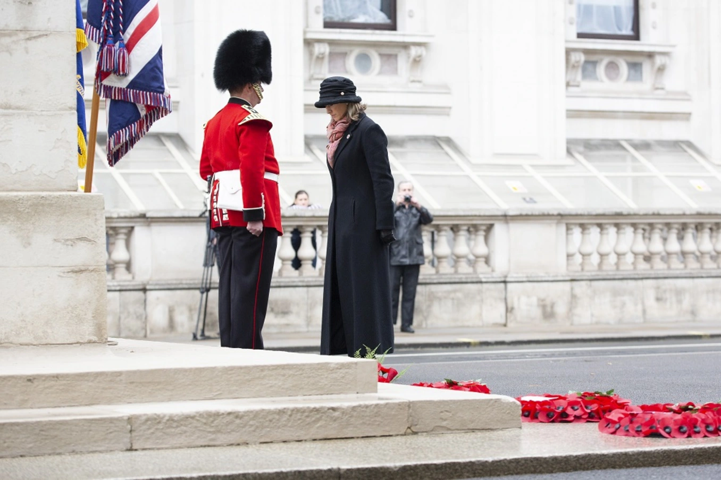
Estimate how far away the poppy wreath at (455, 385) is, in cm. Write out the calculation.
Opposite edges: (413, 383), (490, 391)
True span ≈ 40.0 cm
Span in pixels = √((490 − 413)² + (391 − 383)²) = 77 px
Focal length ≈ 2810 px
Distance = focal length × true span ÷ span in pixels = 2810 × 40.0 ÷ 77 = 1459.7 cm
